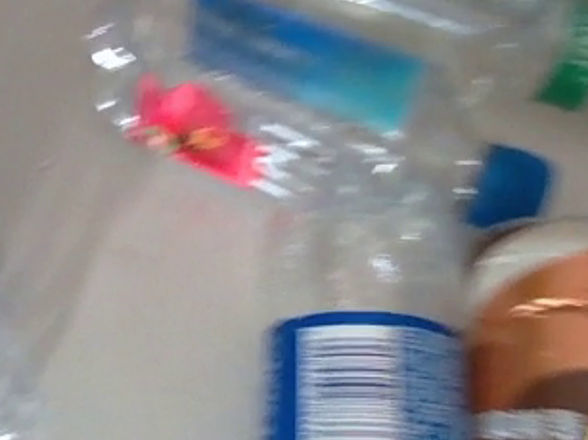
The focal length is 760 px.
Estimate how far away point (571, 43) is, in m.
0.272
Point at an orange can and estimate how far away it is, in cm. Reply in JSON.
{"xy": [573, 391], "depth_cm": 19.0}
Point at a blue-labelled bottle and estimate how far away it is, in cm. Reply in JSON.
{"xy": [359, 419], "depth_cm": 18.5}
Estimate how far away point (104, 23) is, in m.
0.250
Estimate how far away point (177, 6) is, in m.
0.255
